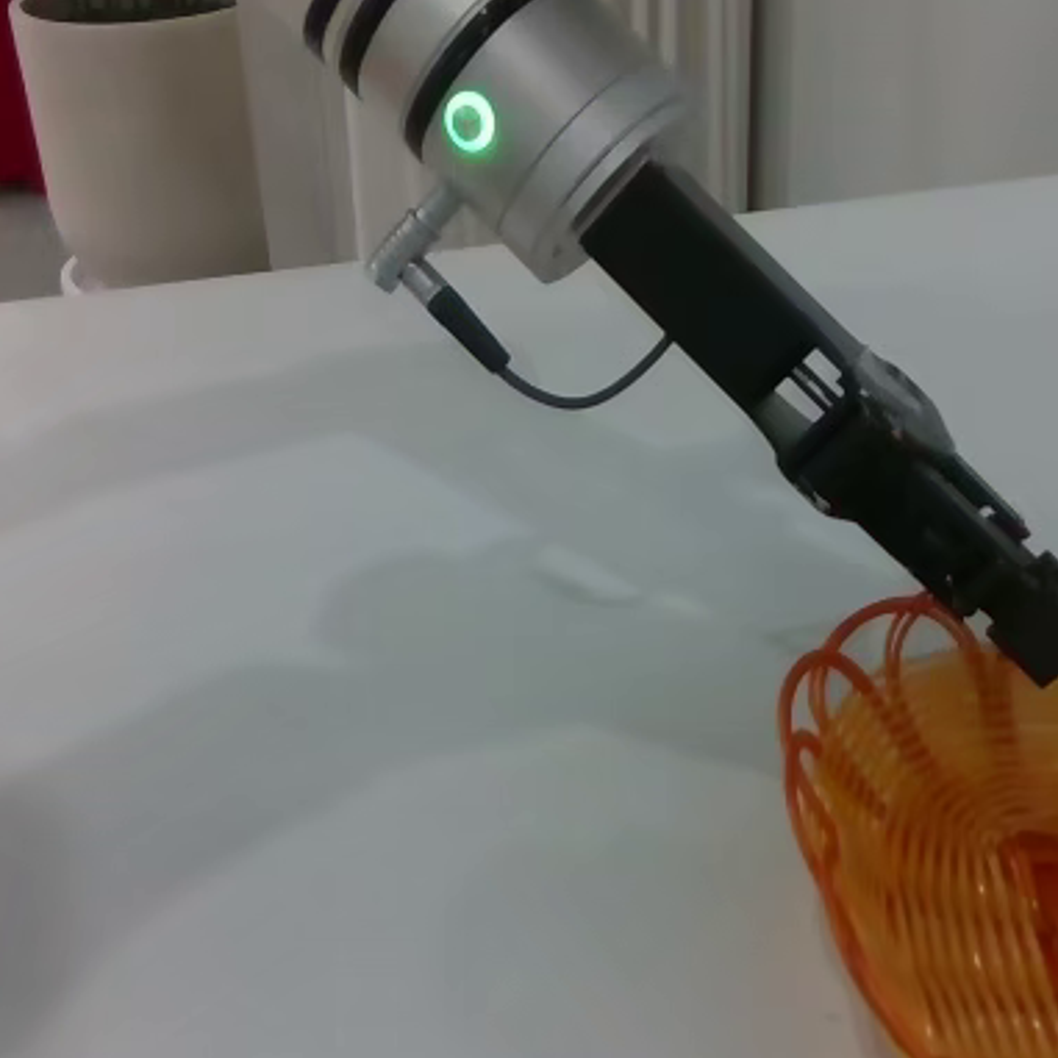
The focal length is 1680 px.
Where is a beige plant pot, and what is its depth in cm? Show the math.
Pixel: (137, 104)
Edges: (40, 144), (247, 115)
Span in the image = √((247 − 40)² + (144 − 115)²) = 209 px
Real span ≈ 22.0 cm
Distance from the camera = focal length × real span / span in the image = 1680 × 22.0 / 209 = 176.8 cm
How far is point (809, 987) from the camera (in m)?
0.35
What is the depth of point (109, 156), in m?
1.76
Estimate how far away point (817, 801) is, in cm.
36.6
